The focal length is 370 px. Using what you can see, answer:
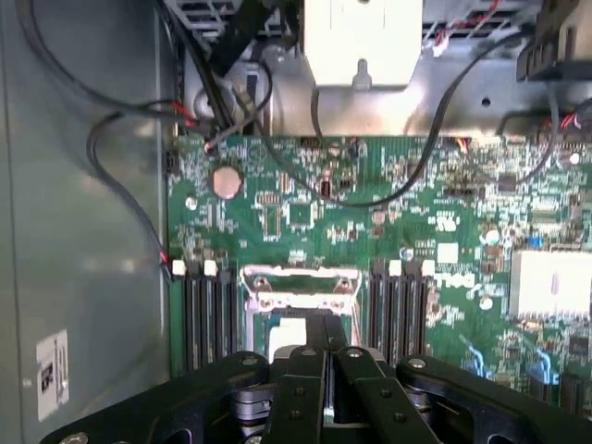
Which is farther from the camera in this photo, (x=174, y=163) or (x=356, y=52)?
(x=174, y=163)

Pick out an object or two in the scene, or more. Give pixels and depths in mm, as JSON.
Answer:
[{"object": "socket", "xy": [298, 277], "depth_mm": 246}]

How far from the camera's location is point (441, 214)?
0.237 metres

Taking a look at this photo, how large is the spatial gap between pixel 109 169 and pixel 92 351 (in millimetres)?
87

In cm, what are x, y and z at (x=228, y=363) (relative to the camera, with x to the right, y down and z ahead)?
(-1.9, 3.9, 10.3)

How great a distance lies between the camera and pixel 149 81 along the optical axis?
0.222 metres

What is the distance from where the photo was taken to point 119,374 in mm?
193

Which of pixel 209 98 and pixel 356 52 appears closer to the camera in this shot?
pixel 356 52

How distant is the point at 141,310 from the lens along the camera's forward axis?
217 millimetres

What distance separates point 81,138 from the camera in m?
0.158

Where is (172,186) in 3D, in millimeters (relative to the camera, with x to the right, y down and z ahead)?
(-83, -27, 246)

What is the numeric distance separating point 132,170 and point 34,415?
0.405 feet

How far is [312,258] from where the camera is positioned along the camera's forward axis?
0.244m

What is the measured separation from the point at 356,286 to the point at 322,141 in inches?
3.86

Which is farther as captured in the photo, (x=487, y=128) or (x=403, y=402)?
(x=487, y=128)

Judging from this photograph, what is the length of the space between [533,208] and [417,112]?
98 millimetres

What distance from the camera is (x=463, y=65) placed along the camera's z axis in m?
0.241

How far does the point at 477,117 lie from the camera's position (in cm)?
24.4
